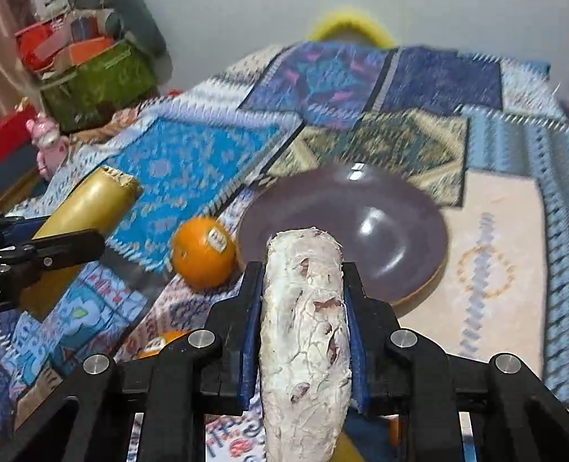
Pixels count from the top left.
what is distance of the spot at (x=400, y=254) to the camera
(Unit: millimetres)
about 293 millimetres
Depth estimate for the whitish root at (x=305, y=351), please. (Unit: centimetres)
about 8.7 centimetres
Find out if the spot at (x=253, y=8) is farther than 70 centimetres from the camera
yes
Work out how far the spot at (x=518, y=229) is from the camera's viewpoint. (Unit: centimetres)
about 28.2 centimetres
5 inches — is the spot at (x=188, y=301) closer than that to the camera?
no
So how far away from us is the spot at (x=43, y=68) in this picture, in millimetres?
about 1203 millimetres
